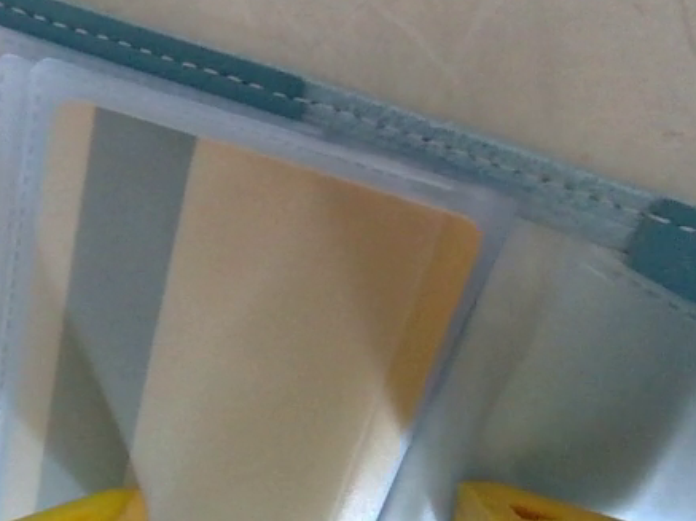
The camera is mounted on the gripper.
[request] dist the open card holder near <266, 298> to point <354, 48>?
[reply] 36 mm
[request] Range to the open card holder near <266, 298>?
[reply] 91 mm
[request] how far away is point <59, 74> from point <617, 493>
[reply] 99 mm
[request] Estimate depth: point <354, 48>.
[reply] 81 mm
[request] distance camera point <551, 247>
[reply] 85 mm
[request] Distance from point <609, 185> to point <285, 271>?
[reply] 44 mm
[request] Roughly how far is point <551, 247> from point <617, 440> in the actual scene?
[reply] 29 mm
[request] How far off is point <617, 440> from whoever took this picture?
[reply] 90 mm
